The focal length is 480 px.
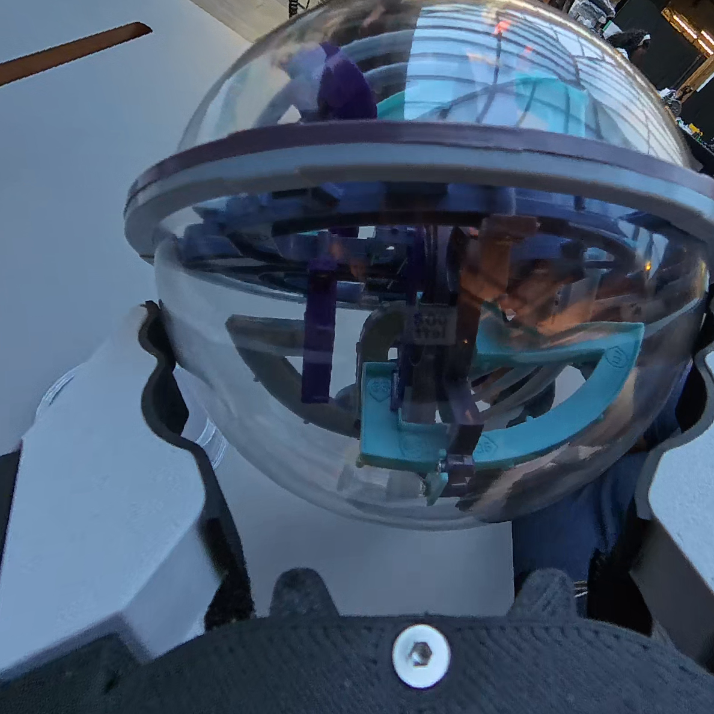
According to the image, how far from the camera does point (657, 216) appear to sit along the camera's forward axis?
79 mm

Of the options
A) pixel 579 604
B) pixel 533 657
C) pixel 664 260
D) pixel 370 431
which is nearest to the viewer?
pixel 533 657

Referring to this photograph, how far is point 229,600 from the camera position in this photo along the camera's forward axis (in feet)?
1.010

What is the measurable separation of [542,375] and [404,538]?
0.331 m

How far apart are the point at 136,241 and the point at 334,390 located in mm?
55

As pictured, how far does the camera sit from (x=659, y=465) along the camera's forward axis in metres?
0.070

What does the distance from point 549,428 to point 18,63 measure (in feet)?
1.998

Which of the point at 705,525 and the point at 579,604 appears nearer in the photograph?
the point at 705,525

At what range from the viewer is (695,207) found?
77 millimetres

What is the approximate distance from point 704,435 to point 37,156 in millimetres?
524

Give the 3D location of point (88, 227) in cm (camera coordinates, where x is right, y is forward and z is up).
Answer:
(-21.3, 43.0, 10.7)

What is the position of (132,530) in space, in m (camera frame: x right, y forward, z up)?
(-0.030, 0.075, -0.024)

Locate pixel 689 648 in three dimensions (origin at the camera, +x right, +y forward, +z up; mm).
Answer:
(43, 58, -37)

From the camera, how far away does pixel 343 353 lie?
0.101m

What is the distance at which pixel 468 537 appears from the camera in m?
0.426

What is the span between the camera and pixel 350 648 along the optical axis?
5.4cm

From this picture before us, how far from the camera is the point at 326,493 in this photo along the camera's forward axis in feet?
0.406

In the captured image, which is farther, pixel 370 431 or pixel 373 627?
pixel 370 431

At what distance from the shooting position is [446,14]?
0.098 meters

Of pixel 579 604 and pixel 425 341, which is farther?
pixel 579 604

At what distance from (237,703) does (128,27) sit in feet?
2.521

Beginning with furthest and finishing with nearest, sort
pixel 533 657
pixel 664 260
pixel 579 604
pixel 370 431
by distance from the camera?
pixel 579 604, pixel 370 431, pixel 664 260, pixel 533 657

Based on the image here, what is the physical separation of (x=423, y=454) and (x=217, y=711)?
0.215 feet
